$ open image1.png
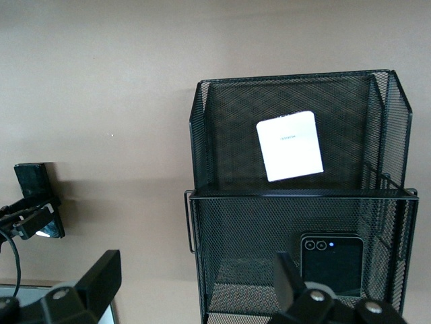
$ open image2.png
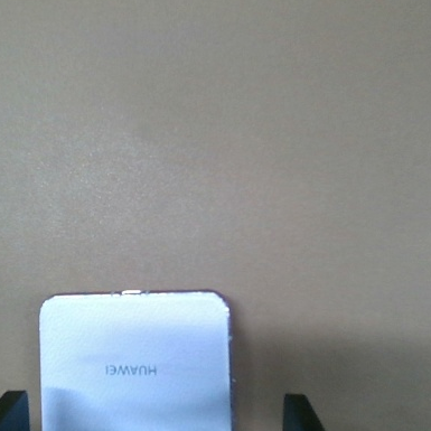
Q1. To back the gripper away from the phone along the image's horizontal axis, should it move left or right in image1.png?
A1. Left.

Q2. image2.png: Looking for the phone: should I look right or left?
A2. Left.

